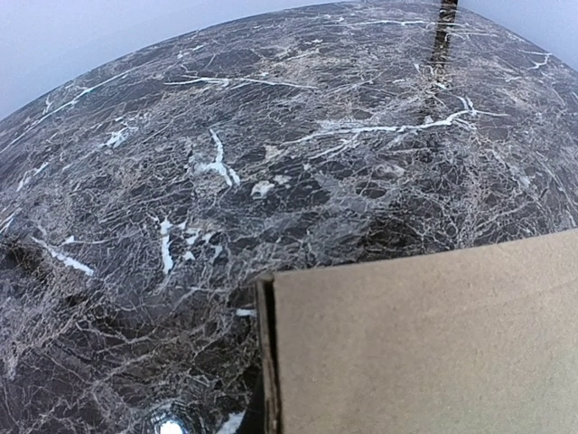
<question>Does the surface at (113, 328) lie farther from the camera than the surface at (302, 151)? Return a boolean.</question>
<answer>false</answer>
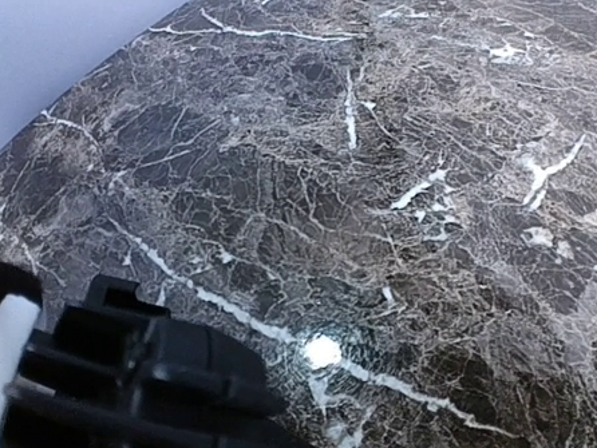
<question>Does the surface at (589, 399) lie farther from the camera than the surface at (216, 256)? Return a boolean.</question>
<answer>false</answer>
